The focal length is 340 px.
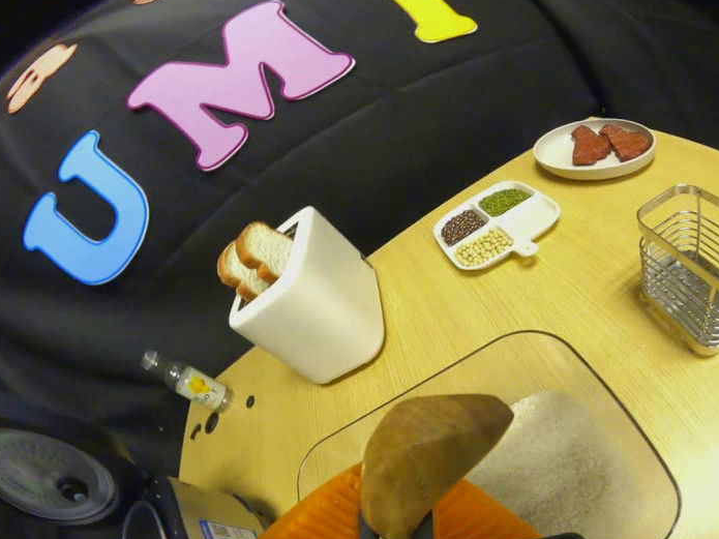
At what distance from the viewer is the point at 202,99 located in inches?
18.99

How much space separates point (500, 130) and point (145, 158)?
2.448 feet

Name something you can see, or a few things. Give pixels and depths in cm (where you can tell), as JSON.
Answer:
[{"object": "plate", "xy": [596, 148], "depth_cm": 40.1}, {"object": "clear container", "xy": [638, 516]}, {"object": "rice", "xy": [557, 467], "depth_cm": 16.4}, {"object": "wire chopstick holder", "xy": [705, 263]}, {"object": "wooden spoon", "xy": [431, 449], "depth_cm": 7.5}, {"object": "small bottle", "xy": [188, 383], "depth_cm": 49.9}]

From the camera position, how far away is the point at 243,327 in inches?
13.49

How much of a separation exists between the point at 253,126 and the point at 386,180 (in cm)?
29.0

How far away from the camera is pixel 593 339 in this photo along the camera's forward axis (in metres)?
0.23

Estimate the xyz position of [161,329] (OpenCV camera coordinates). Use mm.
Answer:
(-442, 130, 626)

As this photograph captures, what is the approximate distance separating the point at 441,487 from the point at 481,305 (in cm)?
30.6

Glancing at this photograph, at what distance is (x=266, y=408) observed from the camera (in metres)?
0.47

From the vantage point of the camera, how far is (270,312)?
334mm

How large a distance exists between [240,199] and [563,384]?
1.958 feet

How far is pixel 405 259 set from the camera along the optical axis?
534 mm

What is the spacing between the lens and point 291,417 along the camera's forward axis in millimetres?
419

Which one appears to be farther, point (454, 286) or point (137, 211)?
point (137, 211)

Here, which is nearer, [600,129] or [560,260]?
[560,260]

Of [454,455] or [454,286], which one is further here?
[454,286]

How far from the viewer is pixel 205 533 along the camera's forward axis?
0.17m

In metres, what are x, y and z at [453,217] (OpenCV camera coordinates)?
(0.148, -0.097, 0.510)
